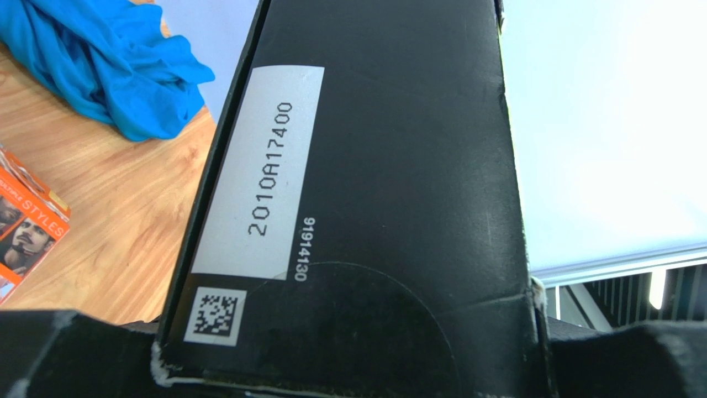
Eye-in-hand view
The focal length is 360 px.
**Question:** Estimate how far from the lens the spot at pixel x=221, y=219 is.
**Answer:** Around 73 mm.

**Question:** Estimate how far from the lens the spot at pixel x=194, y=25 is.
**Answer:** Around 597 mm.

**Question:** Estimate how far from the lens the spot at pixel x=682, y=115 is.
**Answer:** Around 634 mm.

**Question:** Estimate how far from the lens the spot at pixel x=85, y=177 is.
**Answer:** Around 373 mm.

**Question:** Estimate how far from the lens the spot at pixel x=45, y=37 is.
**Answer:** Around 319 mm.

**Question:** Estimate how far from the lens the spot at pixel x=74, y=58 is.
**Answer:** Around 344 mm.

